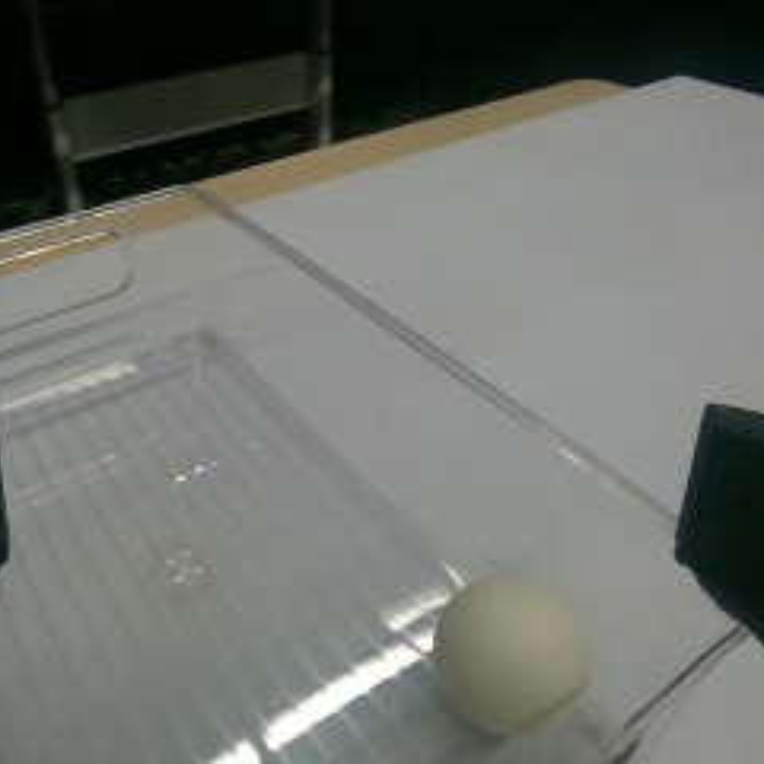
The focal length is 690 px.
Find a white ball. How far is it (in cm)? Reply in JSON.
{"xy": [510, 657], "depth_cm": 17.3}
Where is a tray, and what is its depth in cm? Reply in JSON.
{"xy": [278, 475], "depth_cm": 27.6}
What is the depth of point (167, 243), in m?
0.335
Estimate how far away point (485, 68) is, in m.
1.527
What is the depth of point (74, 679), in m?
0.211
